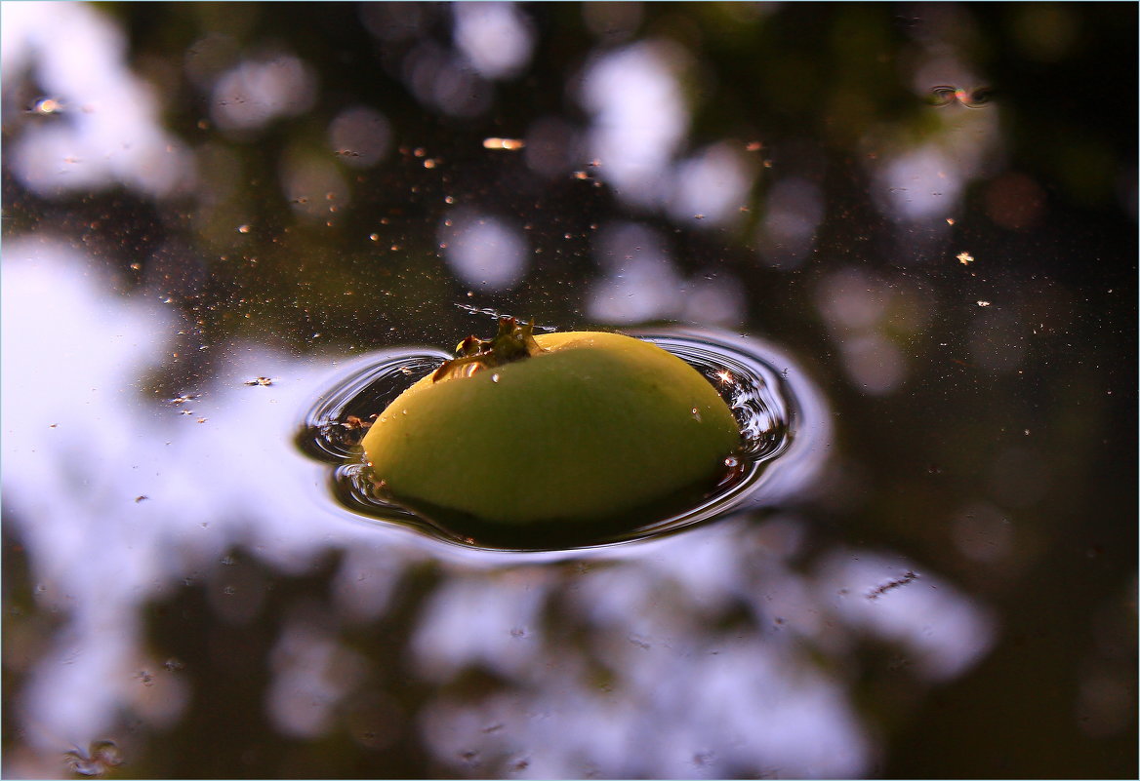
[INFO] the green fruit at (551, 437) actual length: 6 centimetres.
